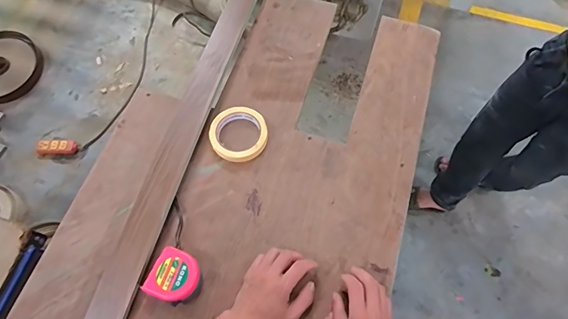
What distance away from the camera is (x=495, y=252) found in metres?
1.529

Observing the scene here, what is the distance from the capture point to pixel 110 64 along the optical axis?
180.2 cm

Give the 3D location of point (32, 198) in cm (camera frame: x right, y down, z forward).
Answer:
(-94.1, 14.6, 150.0)

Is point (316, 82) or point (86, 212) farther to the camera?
point (316, 82)

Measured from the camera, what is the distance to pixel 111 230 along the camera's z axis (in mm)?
646

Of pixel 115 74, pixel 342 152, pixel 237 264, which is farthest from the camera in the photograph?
pixel 115 74

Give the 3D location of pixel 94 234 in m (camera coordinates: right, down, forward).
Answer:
(-0.307, 0.122, 0.647)

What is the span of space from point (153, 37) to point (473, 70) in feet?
5.085

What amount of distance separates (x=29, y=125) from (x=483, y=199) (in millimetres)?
1896

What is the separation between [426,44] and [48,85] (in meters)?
1.643

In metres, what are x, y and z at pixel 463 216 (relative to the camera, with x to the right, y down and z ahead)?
(0.709, 0.225, 1.551)

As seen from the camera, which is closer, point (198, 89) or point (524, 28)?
point (198, 89)

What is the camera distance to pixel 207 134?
0.725 m

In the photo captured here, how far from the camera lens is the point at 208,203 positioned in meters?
0.681

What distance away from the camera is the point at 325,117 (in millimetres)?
1710

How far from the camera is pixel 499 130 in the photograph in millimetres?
1149

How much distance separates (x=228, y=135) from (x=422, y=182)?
3.758 ft

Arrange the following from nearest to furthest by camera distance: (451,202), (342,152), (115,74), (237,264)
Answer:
(237,264), (342,152), (451,202), (115,74)

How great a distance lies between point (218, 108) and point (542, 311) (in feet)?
4.694

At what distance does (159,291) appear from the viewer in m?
0.582

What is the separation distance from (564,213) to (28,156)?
84.01 inches

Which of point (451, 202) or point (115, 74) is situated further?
point (115, 74)

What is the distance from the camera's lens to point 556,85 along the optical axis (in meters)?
0.910
